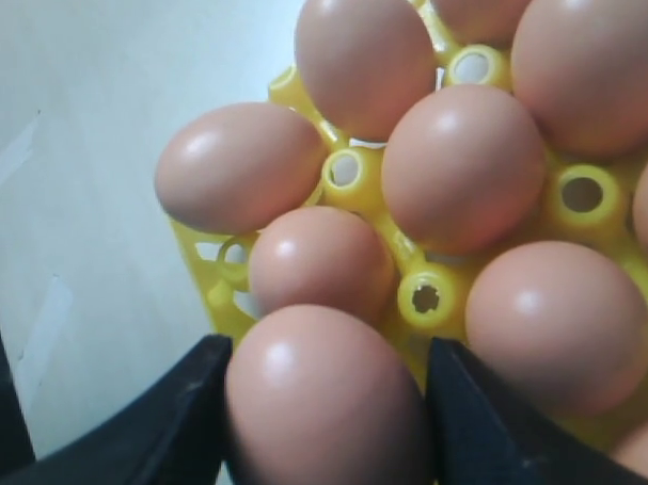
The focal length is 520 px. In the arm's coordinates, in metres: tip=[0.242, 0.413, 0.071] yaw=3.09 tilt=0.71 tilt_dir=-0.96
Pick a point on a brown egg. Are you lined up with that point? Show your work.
Brown egg: at (326, 415)
Where the gripper would land if it went straight down: (333, 373)
Gap right in the picture ≈ 0.012 m
Gap up in the picture ≈ -0.005 m
Picture right, in the arm's axes = (cos(yaw), sin(yaw)) = (cos(3.09), sin(3.09)) = (-0.999, 0.052)
Picture up, in the arm's axes = (-sin(yaw), cos(yaw)) = (-0.052, -0.999)
Move = gap right × picture right + gap up × picture up = 0.012 × (-0.999, 0.052) + (-0.005) × (-0.052, -0.999) = (-0.012, 0.006) m
Goal = tip + move = (0.242, 0.413) + (-0.012, 0.006) = (0.230, 0.419) m
Distance to move = √((-0.012)² + 0.006²) = 0.013 m
Lined up (within 0.02 m)? 0.013 < 0.02, so yes
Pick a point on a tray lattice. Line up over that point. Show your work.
Tray lattice: at (428, 297)
Where the gripper would land if it went straight down: (333, 373)
Gap right in the picture ≈ 0.013 m
Gap up in the picture ≈ 0.019 m
Picture right, in the arm's axes = (cos(yaw), sin(yaw)) = (cos(3.09), sin(3.09)) = (-0.999, 0.052)
Picture up, in the arm's axes = (-sin(yaw), cos(yaw)) = (-0.052, -0.999)
Move = gap right × picture right + gap up × picture up = 0.013 × (-0.999, 0.052) + 0.019 × (-0.052, -0.999) = (-0.014, -0.018) m
Goal = tip + move = (0.242, 0.413) + (-0.014, -0.018) = (0.228, 0.395) m
Distance to move = √((-0.014)² + (-0.018)²) = 0.023 m
Already lined up (within 0.02 m)? 0.023 ≥ 0.02, so no
